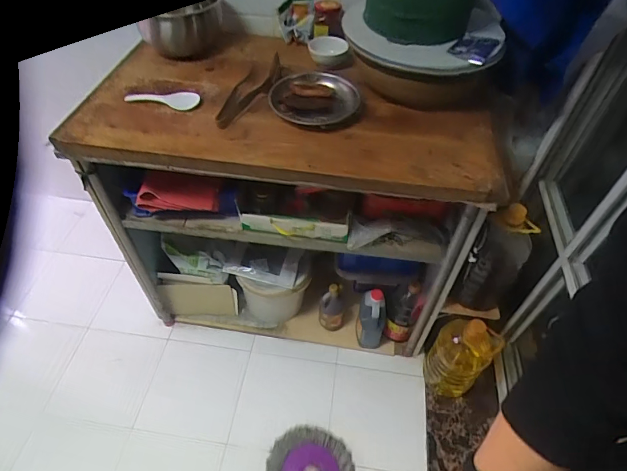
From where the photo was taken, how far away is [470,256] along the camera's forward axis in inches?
38.86

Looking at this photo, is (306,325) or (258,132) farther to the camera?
(306,325)

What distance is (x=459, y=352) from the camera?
1211mm

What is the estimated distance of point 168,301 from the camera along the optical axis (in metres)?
1.416

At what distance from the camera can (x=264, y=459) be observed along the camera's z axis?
1193mm

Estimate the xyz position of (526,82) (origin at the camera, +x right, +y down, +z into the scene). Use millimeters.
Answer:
(486, -348, 939)

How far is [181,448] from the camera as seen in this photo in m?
1.208

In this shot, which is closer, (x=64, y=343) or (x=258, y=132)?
(x=258, y=132)

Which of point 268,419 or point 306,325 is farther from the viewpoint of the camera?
point 306,325

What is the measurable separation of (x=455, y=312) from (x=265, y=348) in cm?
64.3

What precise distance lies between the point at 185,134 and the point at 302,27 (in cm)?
41.8

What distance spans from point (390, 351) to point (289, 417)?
410 mm

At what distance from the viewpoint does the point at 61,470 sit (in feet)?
3.797

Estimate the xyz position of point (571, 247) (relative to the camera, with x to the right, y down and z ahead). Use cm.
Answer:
(63.3, 2.9, 101.0)

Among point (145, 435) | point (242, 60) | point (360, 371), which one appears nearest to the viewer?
point (242, 60)

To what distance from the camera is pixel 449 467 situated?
3.902 ft

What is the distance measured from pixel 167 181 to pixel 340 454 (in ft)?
2.946

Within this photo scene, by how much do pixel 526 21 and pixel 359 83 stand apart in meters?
0.349

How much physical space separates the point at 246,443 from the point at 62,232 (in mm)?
1098

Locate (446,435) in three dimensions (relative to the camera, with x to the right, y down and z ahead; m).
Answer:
(0.403, 0.603, 1.245)

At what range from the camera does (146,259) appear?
1.286 meters

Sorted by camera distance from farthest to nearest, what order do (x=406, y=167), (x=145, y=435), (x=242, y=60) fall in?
1. (x=145, y=435)
2. (x=242, y=60)
3. (x=406, y=167)

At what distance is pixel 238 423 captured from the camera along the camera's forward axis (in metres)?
1.249
